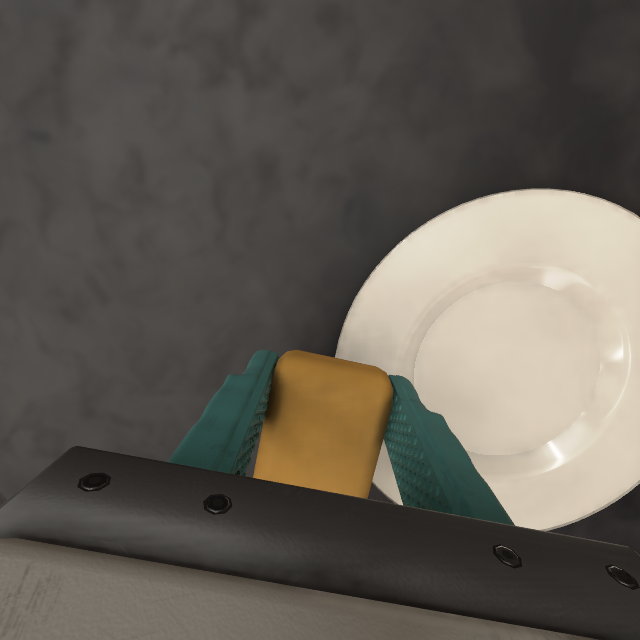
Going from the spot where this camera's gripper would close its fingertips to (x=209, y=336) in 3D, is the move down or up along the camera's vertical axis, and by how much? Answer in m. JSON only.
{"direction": "up", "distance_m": 0.022}

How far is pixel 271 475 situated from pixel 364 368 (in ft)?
0.201

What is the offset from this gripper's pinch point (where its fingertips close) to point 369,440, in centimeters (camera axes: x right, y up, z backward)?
(1.6, -1.8, 2.7)

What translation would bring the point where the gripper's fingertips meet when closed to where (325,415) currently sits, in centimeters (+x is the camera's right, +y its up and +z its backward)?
(-0.2, -0.7, 2.9)

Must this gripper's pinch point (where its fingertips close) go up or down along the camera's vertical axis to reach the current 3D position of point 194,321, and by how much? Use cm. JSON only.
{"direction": "up", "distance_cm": 3.1}

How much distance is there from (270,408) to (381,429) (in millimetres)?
48

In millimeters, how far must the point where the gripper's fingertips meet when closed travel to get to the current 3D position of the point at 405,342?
64

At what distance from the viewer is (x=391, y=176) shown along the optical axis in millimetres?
215

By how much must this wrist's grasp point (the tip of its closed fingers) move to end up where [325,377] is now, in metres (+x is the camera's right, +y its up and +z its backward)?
(-0.002, 0.009, 0.029)

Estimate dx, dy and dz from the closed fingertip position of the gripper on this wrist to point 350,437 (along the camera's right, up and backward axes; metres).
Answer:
(0.008, -0.017, 0.027)

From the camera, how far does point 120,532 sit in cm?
5.3

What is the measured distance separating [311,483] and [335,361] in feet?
0.176

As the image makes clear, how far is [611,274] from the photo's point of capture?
8.29 inches

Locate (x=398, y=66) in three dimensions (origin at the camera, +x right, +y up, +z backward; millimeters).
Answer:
(43, 139, -203)

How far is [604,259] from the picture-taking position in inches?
8.21

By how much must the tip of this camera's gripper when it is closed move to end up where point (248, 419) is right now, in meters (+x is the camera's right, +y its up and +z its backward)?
(-0.026, 0.002, 0.070)

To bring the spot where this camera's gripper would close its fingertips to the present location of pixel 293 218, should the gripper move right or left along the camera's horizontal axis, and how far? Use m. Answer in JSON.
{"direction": "left", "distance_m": 0.020}

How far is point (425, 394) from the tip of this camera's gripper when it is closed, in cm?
8.7

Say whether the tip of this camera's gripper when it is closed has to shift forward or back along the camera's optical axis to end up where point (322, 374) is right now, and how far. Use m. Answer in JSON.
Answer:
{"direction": "back", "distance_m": 0.029}

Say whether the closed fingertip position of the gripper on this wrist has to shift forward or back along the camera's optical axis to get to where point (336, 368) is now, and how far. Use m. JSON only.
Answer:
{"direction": "back", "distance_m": 0.025}
